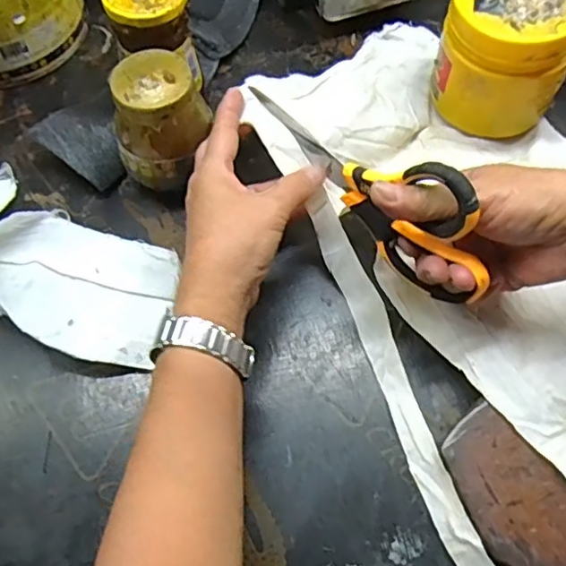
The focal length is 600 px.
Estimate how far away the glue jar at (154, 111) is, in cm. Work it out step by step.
Edges: (160, 49), (160, 191)
Real size across the view ≈ 10.3 cm
Size in the image = 191 − 49 = 142 px
Distance from the camera = focal length × real size / size in the image = 600 × 10.3 / 142 = 43.5 cm
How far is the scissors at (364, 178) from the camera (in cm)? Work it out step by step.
Edges: (248, 87), (485, 293)
Real size across the view ≈ 19.5 cm
Size in the image = √((485 − 248)² + (293 − 87)²) = 314 px
Distance from the camera = focal length × real size / size in the image = 600 × 19.5 / 314 = 37.3 cm
